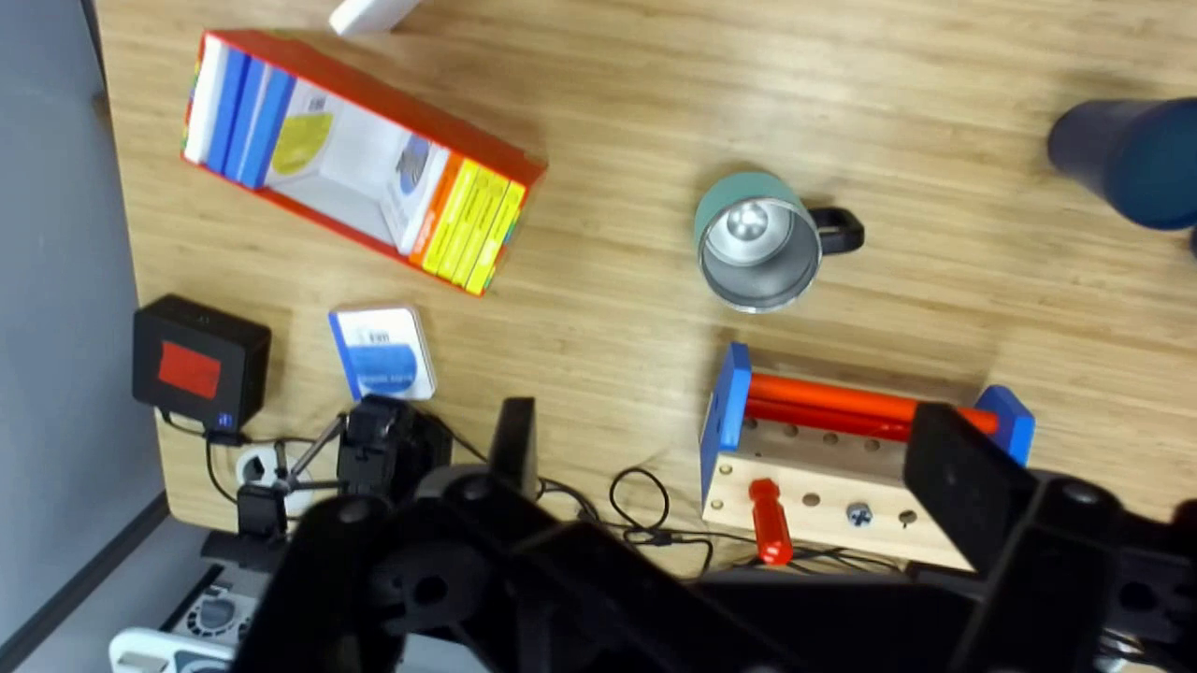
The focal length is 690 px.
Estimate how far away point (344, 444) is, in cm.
61.1
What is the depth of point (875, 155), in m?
0.58
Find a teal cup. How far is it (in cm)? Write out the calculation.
Pixel: (767, 239)
Opposite edges: (724, 177), (809, 285)
Size in pixels = sqrt((809 - 724)^2 + (285 - 177)^2) = 137 px
True size: about 11.6 cm
Distance from the camera = focal length * true size / size in pixels = 690 * 11.6 / 137 = 58.4 cm
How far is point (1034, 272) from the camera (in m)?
0.60
